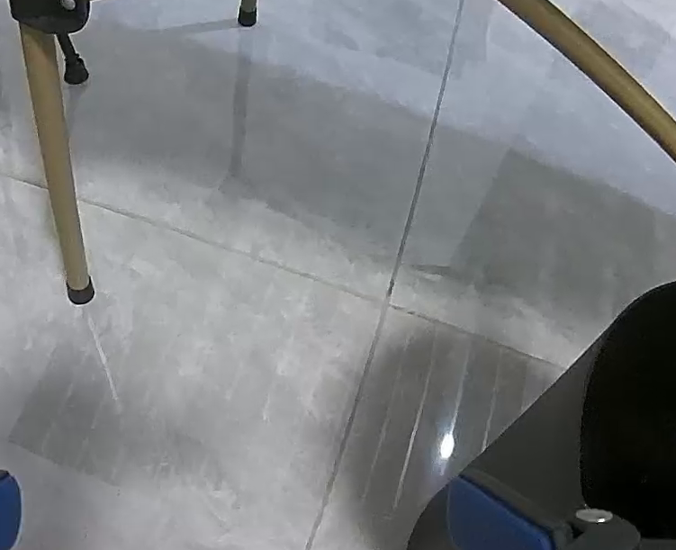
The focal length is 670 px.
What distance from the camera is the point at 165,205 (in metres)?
0.617

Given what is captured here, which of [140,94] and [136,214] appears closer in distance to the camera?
[136,214]

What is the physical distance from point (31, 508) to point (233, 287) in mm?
254

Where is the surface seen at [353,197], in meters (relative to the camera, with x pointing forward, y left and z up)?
(0.663, -0.016, 0.076)

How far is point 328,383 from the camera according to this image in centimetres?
55.1

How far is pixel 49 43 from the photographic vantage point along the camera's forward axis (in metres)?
0.329

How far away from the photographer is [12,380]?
1.626ft

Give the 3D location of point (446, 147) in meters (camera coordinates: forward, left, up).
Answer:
(0.728, -0.121, 0.140)

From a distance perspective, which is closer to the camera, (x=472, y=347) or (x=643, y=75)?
(x=472, y=347)

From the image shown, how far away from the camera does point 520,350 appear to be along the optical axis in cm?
60.5

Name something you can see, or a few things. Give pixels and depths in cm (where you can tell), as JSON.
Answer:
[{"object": "bin", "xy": [519, 431]}, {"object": "floor", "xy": [239, 214], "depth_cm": 62.6}, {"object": "table leg", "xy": [58, 160], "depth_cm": 40.5}]

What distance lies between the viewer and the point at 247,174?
2.148 feet

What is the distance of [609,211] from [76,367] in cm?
58.8

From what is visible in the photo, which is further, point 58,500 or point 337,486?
point 337,486

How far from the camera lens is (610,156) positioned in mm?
784

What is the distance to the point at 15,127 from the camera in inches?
25.13

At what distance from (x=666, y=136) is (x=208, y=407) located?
39.0 cm

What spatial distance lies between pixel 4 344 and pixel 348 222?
1.101 feet
